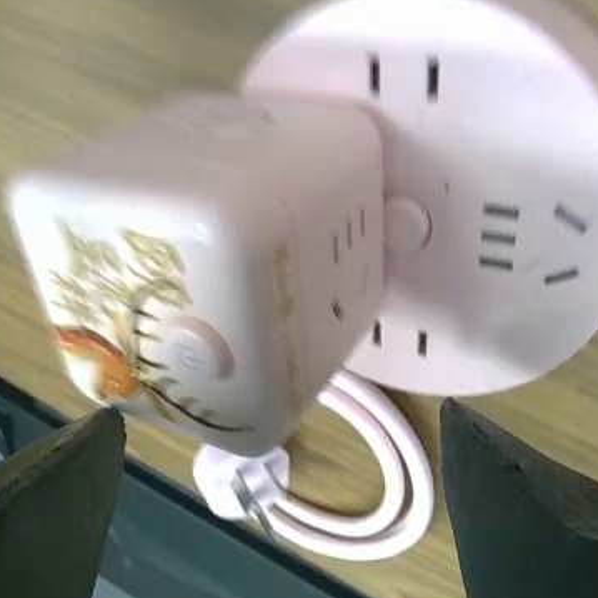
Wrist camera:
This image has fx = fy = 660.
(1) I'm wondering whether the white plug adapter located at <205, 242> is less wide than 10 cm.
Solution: yep
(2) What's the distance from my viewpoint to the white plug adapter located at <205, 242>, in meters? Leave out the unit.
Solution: 0.105
